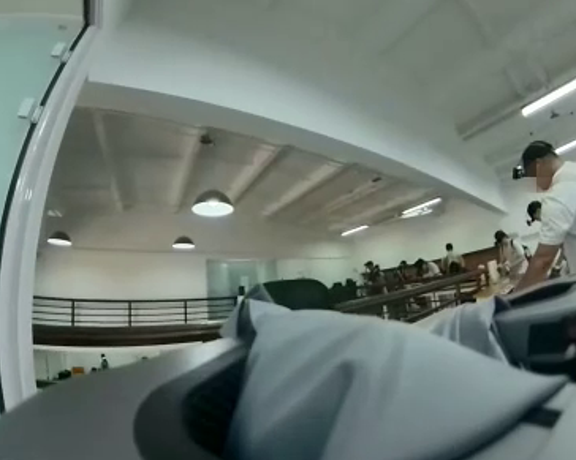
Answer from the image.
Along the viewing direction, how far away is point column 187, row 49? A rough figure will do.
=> ~121 centimeters
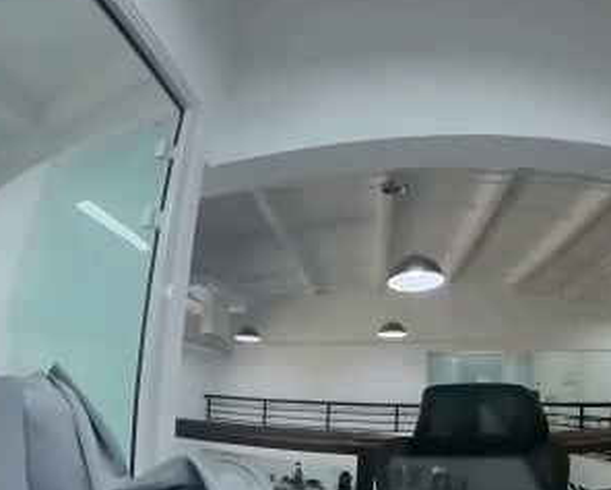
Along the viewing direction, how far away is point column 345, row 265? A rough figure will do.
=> ~591 centimeters
